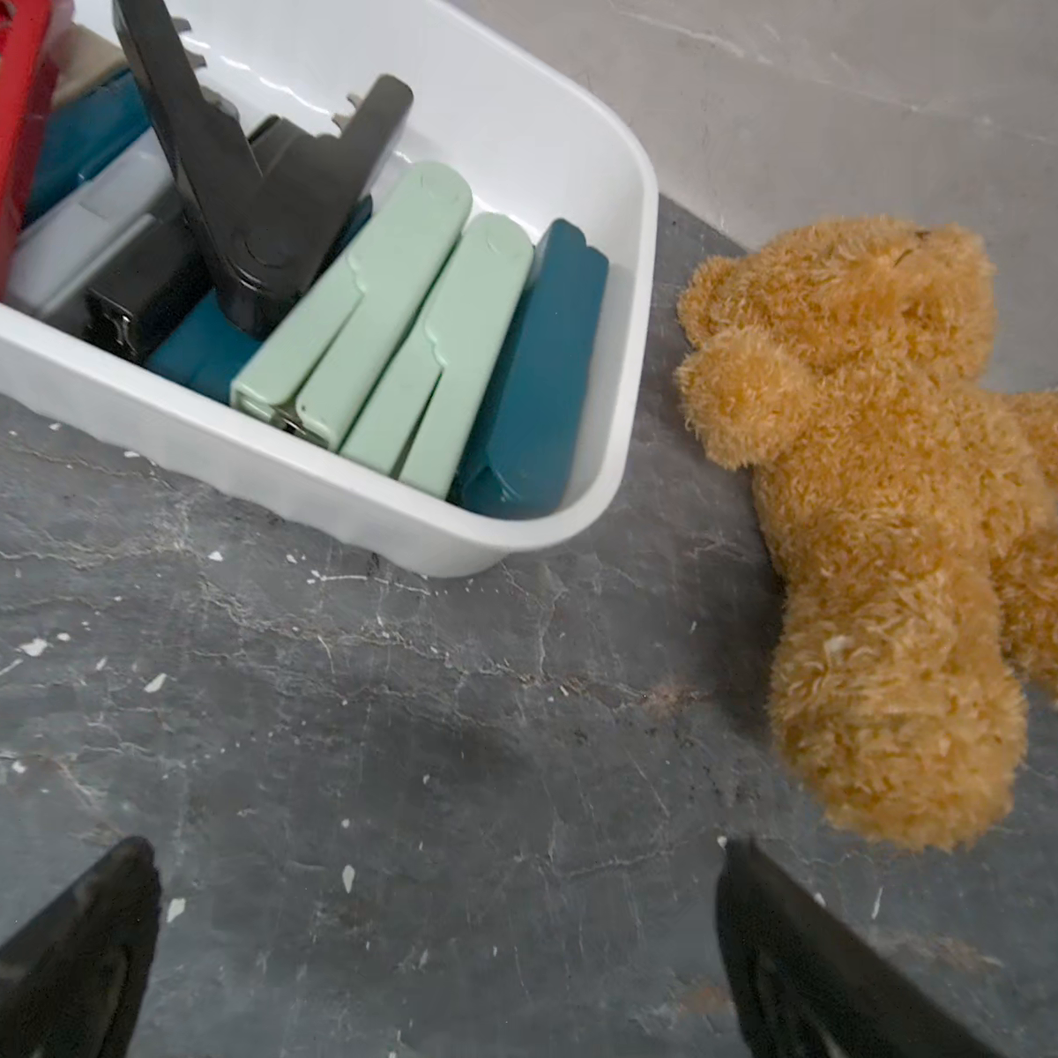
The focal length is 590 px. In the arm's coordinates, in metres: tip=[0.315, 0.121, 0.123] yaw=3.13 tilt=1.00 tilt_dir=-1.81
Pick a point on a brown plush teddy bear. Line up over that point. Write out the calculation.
Brown plush teddy bear: pixel (916, 472)
Where the gripper would land: (331, 871)
Error right in the picture: about 0.216 m
Error up in the picture: about 0.140 m
Picture right, in the arm's axes = (cos(yaw), sin(yaw)) = (cos(3.13), sin(3.13)) = (-1.000, 0.012)
Picture up, in the arm's axes = (-sin(yaw), cos(yaw)) = (-0.012, -1.000)
Move = error right * picture right + error up * picture up = 0.216 * (-1.000, 0.012) + 0.140 * (-0.012, -1.000) = (-0.218, -0.137) m
Goal = tip + move = (0.315, 0.121) + (-0.218, -0.137) = (0.097, -0.016) m
Distance to move = sqrt((-0.218)^2 + (-0.137)^2) = 0.257 m
Lined up before the move (within 0.02 m)? 0.257 >= 0.02, so no
